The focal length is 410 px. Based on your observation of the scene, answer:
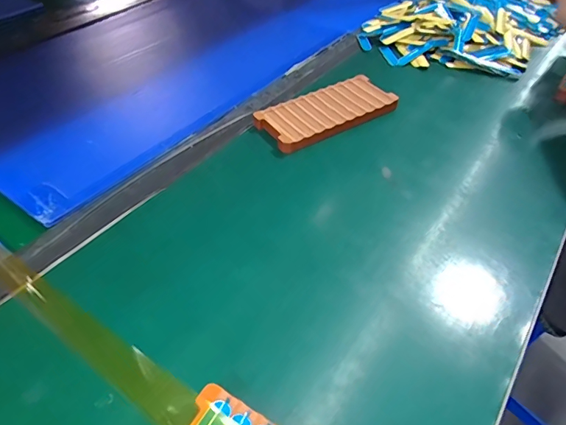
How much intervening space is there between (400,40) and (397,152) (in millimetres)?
279

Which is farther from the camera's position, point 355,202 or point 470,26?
point 470,26

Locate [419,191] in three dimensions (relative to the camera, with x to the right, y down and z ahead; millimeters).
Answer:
(144, -22, 430)

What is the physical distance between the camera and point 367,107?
0.519m

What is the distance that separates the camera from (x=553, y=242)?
0.379 m

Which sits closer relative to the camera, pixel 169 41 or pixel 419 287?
pixel 419 287

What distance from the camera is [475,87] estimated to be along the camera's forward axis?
22.64 inches

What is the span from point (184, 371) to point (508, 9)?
2.433ft

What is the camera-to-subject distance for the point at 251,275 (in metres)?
0.360

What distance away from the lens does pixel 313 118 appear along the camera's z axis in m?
0.503

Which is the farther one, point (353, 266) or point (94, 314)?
point (353, 266)

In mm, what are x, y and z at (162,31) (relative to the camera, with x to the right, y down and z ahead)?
(-307, -460, 1039)

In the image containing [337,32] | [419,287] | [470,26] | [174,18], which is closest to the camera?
[419,287]

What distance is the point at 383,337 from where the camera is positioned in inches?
12.56

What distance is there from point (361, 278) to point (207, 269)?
135 mm

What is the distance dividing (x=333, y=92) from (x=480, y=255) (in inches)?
11.27

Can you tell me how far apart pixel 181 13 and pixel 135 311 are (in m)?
0.859

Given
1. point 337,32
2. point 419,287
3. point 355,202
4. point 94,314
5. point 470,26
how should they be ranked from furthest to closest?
1. point 337,32
2. point 470,26
3. point 355,202
4. point 419,287
5. point 94,314

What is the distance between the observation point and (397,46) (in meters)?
0.657

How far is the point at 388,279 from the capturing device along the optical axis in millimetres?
360

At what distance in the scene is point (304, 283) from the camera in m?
0.357

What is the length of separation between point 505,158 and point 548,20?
0.365m

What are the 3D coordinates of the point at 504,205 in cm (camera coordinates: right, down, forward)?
(22.7, -0.8, 41.9)
